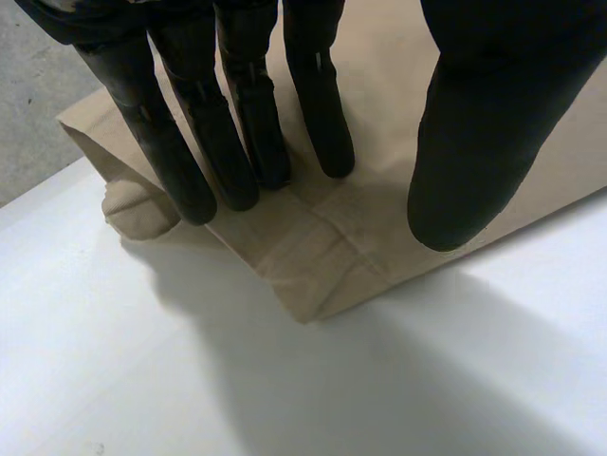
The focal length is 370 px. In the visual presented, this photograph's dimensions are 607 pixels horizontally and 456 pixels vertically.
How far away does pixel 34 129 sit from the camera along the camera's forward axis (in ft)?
1.80

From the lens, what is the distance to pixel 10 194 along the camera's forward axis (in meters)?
0.56

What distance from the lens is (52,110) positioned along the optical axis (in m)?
0.55

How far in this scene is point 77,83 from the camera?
56.0 centimetres

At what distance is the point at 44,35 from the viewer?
52.3cm

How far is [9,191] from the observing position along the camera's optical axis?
1.817 feet

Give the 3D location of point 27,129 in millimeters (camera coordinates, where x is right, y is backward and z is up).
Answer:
(-409, -544, 149)

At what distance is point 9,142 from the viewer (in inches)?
21.12

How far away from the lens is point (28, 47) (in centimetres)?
51.8

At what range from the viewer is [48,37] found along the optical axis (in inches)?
20.72
